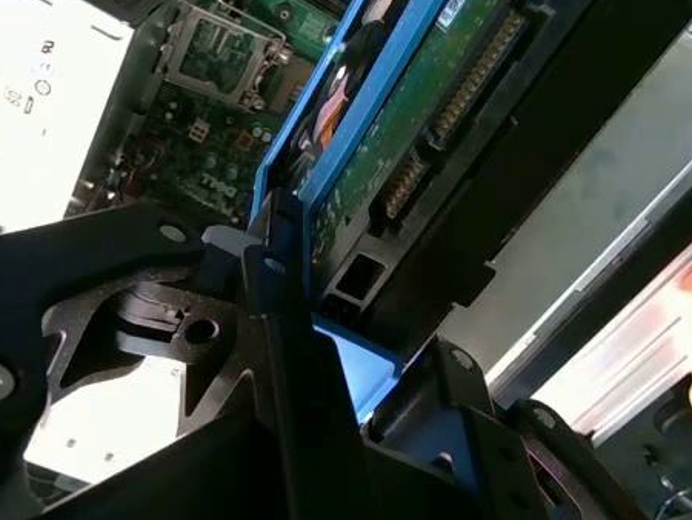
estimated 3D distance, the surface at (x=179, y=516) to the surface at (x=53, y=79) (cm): 23.4
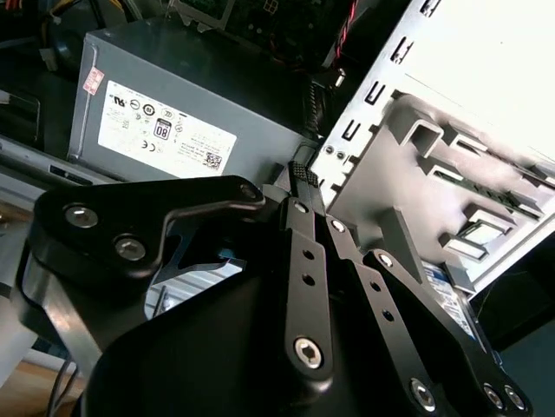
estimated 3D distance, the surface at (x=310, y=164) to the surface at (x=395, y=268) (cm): 9.7
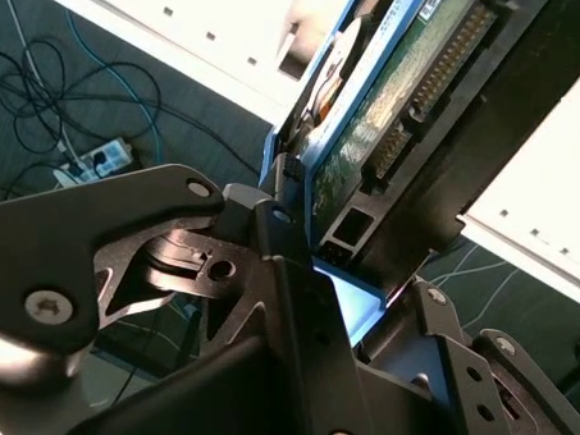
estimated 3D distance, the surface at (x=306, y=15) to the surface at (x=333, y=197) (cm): 31.8
